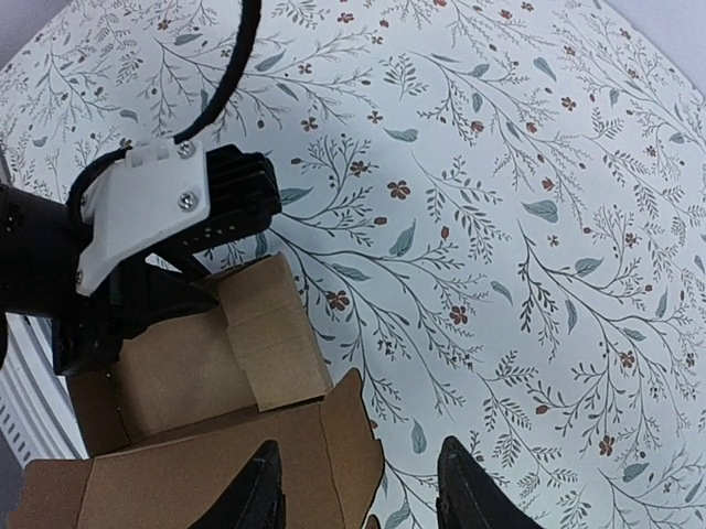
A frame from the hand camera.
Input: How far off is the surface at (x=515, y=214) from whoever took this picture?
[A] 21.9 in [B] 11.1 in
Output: [B] 11.1 in
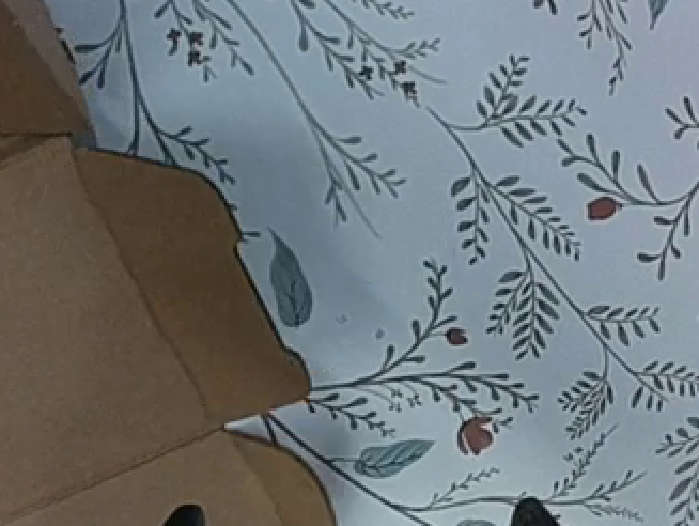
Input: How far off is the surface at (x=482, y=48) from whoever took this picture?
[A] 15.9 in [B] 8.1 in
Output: [B] 8.1 in
